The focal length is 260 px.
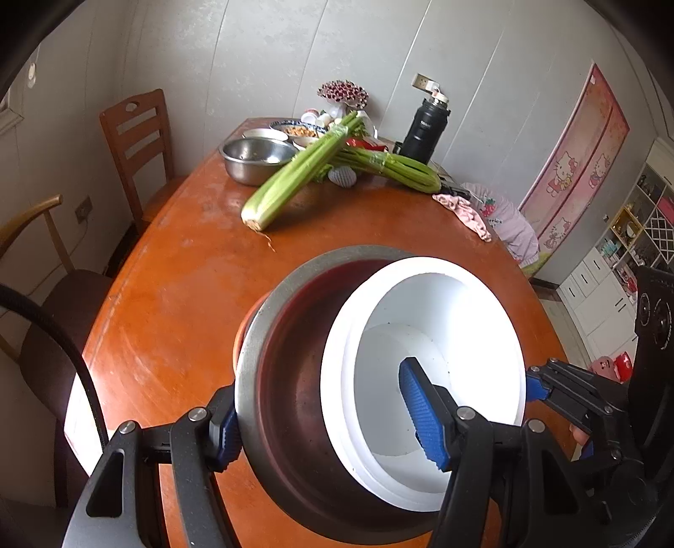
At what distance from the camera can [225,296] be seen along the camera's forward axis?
29.2 cm

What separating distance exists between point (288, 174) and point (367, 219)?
0.178 metres

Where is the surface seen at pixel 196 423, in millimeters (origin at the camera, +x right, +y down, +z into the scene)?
(-46, 43, 69)

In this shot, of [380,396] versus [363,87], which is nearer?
[380,396]

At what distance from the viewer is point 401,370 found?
4.51 inches

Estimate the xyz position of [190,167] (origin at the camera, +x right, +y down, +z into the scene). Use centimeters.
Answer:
(-70.4, -62.3, 100.9)

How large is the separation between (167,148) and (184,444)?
1296 millimetres

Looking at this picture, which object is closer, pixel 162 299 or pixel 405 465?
pixel 405 465

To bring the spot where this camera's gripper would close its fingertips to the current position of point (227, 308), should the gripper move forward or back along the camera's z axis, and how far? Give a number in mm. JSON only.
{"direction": "forward", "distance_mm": 152}

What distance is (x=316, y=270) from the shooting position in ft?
0.402

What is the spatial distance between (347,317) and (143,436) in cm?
8.8

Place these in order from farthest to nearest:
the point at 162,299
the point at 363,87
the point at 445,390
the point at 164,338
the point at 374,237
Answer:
the point at 363,87 → the point at 374,237 → the point at 162,299 → the point at 164,338 → the point at 445,390

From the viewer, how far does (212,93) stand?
0.759 m

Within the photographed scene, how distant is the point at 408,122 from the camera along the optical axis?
38.41 inches

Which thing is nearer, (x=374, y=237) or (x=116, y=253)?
(x=374, y=237)

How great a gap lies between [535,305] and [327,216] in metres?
0.529

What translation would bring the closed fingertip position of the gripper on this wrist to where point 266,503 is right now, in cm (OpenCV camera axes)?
(-5.9, 14.6, 3.3)

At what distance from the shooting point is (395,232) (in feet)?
1.585

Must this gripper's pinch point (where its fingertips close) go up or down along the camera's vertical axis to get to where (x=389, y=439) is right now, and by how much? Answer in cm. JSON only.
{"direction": "down", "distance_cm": 4.2}

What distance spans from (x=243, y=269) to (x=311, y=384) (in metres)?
0.248

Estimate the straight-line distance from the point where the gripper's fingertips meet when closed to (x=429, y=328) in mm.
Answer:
60

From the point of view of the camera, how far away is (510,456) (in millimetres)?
61

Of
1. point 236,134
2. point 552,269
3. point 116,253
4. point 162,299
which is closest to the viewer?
point 162,299

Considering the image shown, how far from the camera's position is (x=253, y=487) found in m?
0.171

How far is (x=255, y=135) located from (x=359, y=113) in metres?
0.279

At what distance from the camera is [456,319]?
134mm

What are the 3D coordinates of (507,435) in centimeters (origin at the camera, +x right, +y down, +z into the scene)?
(6.0, 4.9, 6.5)
